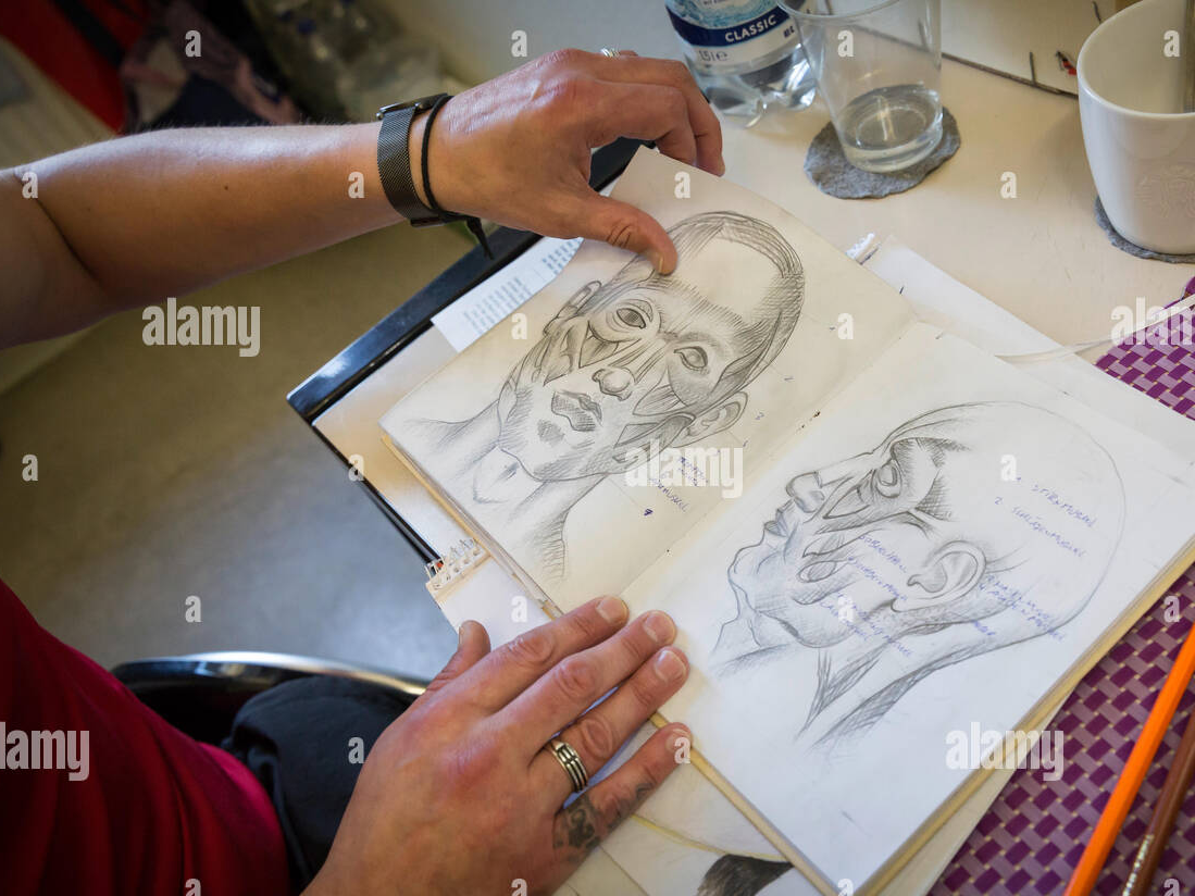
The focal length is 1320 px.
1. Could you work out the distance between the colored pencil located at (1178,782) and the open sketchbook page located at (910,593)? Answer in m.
0.147 m.
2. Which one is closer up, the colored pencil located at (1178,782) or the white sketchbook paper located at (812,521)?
The colored pencil.
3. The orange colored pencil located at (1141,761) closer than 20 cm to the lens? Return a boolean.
False
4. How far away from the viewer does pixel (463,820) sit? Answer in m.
0.641 m.
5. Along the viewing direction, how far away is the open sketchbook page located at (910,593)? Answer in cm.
64.0 cm.
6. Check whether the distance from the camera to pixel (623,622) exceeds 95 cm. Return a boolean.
False
